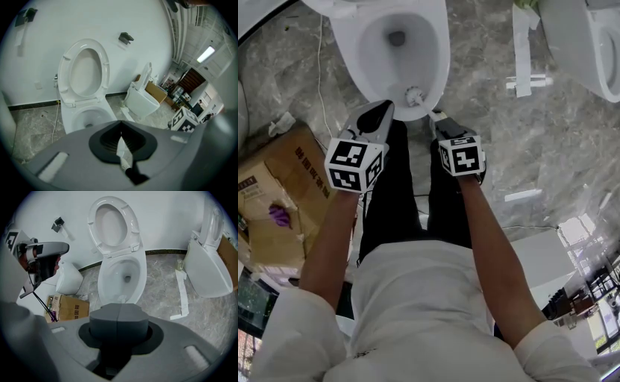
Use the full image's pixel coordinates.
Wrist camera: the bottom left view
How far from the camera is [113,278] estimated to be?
54.7 centimetres

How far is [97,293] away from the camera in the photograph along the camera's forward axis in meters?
0.88

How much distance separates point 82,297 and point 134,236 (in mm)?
1191

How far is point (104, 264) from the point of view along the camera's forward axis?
0.47 metres

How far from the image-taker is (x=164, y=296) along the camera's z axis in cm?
53.4

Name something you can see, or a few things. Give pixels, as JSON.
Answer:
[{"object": "seat", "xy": [114, 222]}]

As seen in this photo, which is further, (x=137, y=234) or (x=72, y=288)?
(x=72, y=288)

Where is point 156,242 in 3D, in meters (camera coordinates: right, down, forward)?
(0.520, -0.604, 0.598)

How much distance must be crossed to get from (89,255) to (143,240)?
947mm

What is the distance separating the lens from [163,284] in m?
0.58

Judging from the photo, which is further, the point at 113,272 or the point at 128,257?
the point at 113,272

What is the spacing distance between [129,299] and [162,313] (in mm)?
502

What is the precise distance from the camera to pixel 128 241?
1.149 ft

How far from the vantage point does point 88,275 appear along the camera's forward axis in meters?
1.17

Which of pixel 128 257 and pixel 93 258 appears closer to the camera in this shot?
pixel 128 257

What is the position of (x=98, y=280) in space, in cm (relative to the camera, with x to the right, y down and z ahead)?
(-16.7, -3.5, 40.7)

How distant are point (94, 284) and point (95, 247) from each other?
655 millimetres

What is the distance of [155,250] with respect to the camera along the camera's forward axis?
27.83 inches
